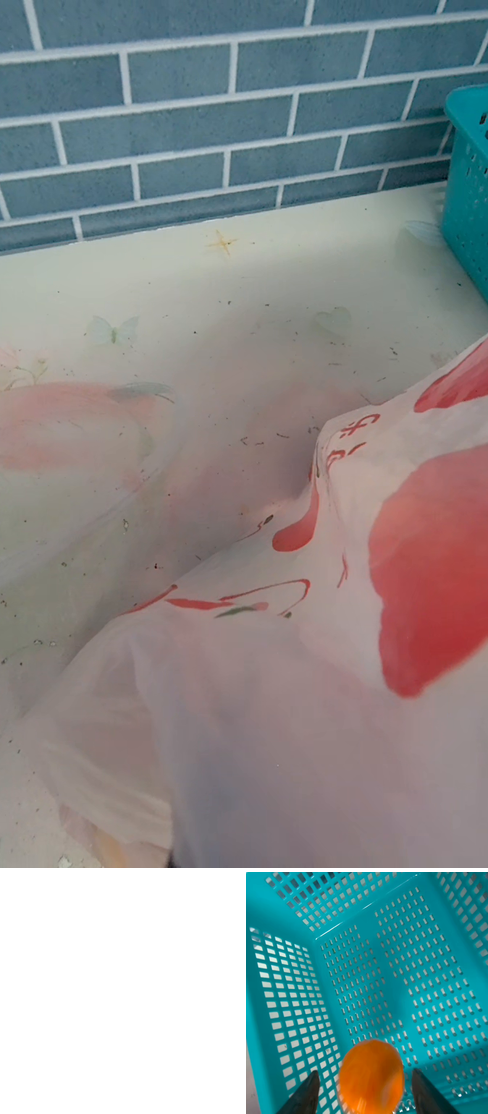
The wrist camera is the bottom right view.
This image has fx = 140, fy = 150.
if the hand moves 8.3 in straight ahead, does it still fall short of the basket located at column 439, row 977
no
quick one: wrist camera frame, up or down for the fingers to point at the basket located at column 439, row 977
up
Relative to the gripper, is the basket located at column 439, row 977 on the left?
no
